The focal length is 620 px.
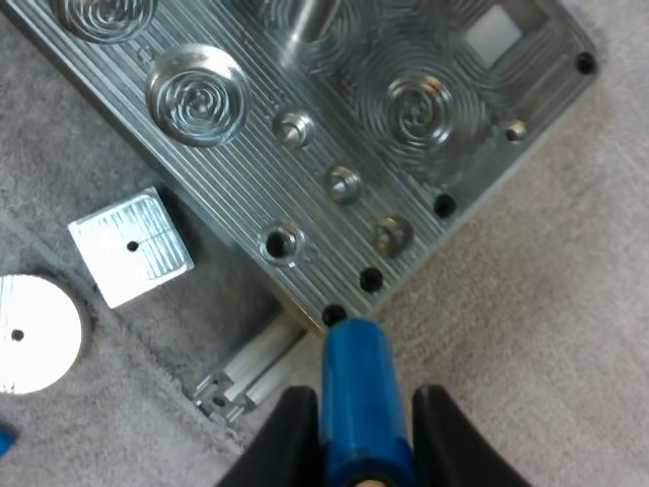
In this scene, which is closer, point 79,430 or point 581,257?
point 79,430

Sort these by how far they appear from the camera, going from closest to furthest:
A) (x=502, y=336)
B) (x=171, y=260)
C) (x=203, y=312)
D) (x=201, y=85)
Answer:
(x=201, y=85) < (x=171, y=260) < (x=203, y=312) < (x=502, y=336)

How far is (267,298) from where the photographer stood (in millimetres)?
310

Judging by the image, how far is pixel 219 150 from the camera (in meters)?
0.25

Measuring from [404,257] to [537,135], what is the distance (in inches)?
3.29

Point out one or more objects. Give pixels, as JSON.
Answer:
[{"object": "blue cylinder", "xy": [353, 370]}]

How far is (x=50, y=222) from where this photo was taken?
28.8 cm

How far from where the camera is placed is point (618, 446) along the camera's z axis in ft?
1.16

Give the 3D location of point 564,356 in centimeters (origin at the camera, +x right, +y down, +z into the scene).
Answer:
(12.9, 5.7, 34.6)

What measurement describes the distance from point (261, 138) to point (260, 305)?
0.09m

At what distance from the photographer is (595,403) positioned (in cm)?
35.0

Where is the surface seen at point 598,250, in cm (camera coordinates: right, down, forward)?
(15.0, -0.2, 35.0)

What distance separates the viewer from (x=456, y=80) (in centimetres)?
27.0

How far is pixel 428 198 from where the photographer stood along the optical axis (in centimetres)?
26.7

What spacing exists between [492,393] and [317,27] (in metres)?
0.21

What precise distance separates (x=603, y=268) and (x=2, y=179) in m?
0.31

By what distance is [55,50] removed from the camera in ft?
0.78

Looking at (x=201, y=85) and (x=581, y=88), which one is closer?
(x=201, y=85)
